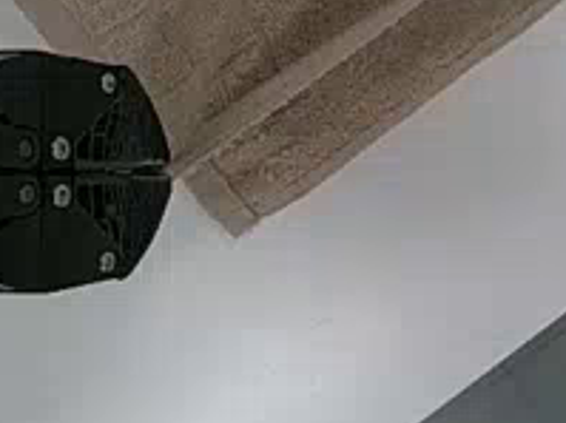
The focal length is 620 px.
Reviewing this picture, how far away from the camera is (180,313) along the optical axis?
31.4cm

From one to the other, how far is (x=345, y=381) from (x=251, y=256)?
0.090m

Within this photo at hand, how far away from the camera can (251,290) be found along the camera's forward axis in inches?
12.38

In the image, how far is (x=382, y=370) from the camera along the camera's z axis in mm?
338

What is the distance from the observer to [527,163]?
12.04 inches

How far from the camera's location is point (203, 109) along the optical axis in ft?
0.906

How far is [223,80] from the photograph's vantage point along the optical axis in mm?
273

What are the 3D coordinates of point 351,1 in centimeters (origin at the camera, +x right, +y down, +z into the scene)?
(3.0, -9.3, 26.6)

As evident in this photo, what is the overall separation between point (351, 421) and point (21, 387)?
0.544ft

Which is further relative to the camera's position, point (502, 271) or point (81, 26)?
point (502, 271)

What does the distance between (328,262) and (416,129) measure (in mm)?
80

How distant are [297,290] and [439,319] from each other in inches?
3.17

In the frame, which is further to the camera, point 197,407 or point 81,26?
point 197,407

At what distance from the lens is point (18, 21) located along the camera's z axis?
0.268m

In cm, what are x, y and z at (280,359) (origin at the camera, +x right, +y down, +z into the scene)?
(0.0, 7.6, 32.9)

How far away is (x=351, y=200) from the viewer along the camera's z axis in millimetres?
304

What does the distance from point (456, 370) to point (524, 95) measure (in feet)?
0.518

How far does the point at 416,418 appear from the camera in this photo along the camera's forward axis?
351 mm

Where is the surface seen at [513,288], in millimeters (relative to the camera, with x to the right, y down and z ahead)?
(127, 43, 330)

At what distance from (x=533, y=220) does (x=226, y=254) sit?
0.161 meters
